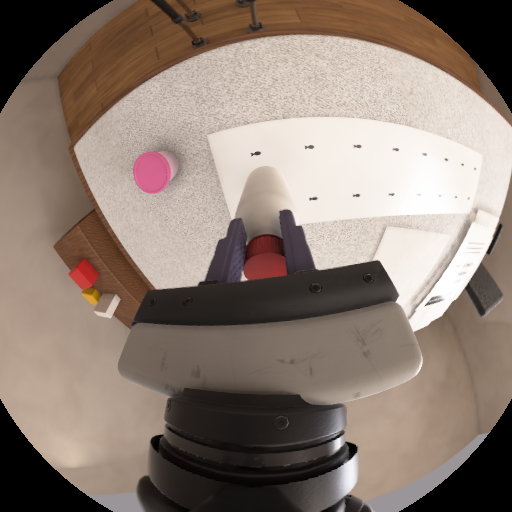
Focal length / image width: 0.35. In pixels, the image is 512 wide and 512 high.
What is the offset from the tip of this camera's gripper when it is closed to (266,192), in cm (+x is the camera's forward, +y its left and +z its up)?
(1.8, -0.5, 3.5)

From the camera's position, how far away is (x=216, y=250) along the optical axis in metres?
0.12

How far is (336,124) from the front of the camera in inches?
10.65

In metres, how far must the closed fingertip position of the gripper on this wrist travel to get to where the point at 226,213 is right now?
0.30

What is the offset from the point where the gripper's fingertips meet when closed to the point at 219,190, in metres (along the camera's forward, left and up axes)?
(0.241, 0.092, 0.127)

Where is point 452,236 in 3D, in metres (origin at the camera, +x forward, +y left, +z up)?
(0.405, -0.829, 0.082)

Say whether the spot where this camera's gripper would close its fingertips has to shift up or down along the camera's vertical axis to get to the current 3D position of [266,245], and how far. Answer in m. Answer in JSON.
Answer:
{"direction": "down", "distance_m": 0.020}

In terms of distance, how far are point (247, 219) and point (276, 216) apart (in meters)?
0.03

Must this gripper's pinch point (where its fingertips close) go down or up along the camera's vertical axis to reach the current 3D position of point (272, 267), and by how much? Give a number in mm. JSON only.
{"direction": "down", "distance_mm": 36}

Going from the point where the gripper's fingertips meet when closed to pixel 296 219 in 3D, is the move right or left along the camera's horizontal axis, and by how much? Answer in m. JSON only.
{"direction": "right", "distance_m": 0.036}

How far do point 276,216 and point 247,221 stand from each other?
0.03m

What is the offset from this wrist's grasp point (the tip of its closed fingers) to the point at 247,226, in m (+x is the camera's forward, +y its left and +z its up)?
(0.013, 0.013, 0.000)

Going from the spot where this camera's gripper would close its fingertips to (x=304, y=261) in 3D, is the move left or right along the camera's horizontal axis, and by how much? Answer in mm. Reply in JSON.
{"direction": "right", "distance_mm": 19}

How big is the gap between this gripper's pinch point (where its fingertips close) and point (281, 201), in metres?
0.04

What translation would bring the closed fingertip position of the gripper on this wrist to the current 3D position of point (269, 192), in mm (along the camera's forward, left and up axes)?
(18, -8, 36)

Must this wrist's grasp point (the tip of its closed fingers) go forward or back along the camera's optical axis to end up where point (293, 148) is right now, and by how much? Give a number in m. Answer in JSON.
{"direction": "forward", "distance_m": 0.168}

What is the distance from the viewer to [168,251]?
20.49 inches

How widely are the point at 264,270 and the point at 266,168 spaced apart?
0.20 m

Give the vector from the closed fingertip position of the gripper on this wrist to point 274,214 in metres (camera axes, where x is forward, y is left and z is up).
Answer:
(0.008, -0.011, 0.010)

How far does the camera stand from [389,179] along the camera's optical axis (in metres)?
0.33
